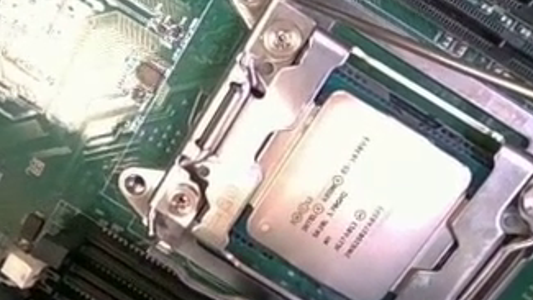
Question: Tell me the width of the cpu at (368, 200) in the real world. (Unit: centimeters) Digits only.
Answer: 3.7

Question: The motherboard socket at (284, 61) — depth? (Unit: centimeters) Digits only.
Answer: 14.7

Question: Depth reading at the cpu at (368, 200)? (Unit: centimeters) Digits only.
Answer: 14.9

